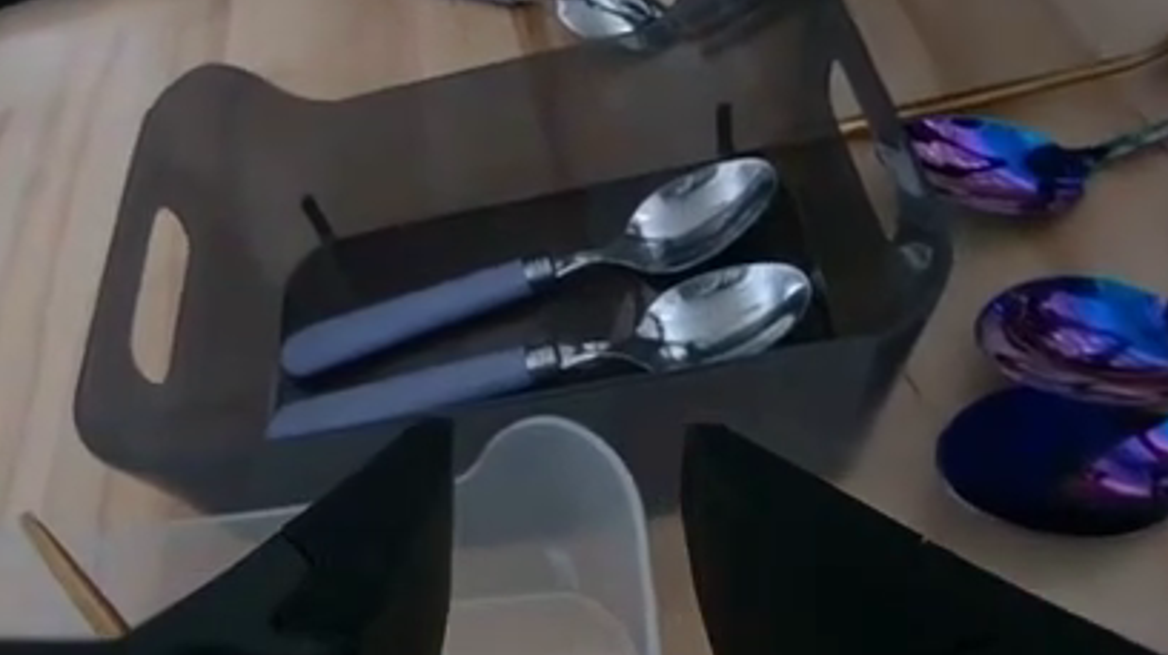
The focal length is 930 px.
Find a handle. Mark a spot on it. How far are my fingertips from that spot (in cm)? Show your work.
Where the fingertips would meet: at (586, 473), depth ≈ 11.0 cm
Handle: at (359, 333), depth ≈ 29.8 cm
Ahead = object depth - fingertip depth = 29.8 - 11.0 = 18.8 cm
Right of the fingertips ≈ -5.6 cm
Down from the fingertips ≈ -1.2 cm
Straight-line distance = sqrt(ahead^2 + right^2 + down^2) = sqrt(18.8^2 + (-5.6)^2 + (-1.2)^2) = 19.7 cm
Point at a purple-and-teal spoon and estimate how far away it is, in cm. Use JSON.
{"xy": [1083, 336], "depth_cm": 22.4}
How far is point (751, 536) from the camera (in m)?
0.084
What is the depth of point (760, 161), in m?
0.279
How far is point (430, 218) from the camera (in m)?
0.329
